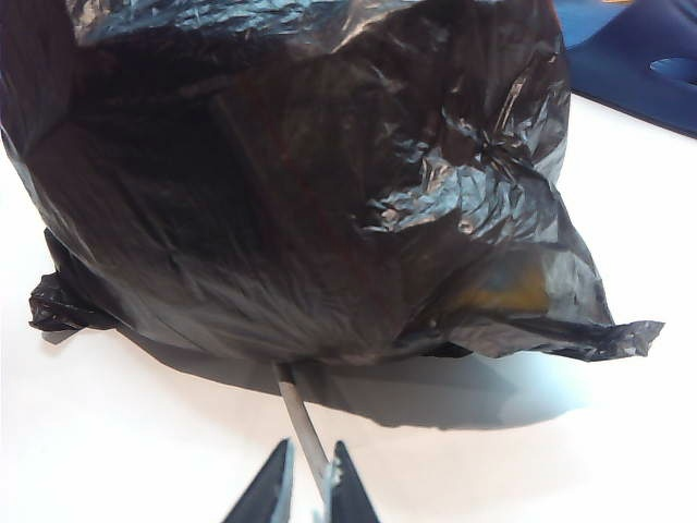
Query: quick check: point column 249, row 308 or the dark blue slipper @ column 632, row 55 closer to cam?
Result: point column 249, row 308
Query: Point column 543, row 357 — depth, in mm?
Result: 215
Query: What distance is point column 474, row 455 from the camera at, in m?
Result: 0.190
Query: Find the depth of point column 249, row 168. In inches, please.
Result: 5.7
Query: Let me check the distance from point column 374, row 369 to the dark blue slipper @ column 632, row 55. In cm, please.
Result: 26.3
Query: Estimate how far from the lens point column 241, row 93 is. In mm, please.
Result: 140
